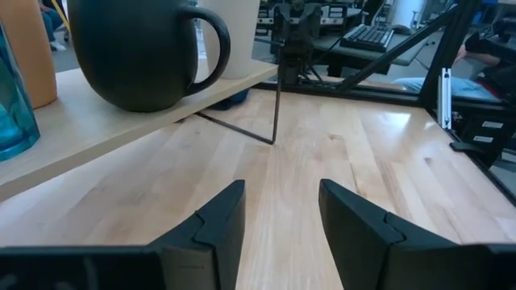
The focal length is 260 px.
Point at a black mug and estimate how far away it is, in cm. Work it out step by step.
Pixel: (135, 39)
Endpoints: (76, 55), (229, 55)
Size in pixels = 229 − 76 = 153 px
Physical size ≈ 12.5 cm
Distance from the camera = focal length × physical size / size in pixels = 260 × 12.5 / 153 = 21.2 cm
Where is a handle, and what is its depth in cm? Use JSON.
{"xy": [190, 12], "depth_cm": 21.2}
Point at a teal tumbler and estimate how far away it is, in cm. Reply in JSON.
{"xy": [18, 126], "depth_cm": 18.3}
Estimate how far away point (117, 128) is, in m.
0.224
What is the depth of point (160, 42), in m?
0.206
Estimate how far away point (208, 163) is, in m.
0.439
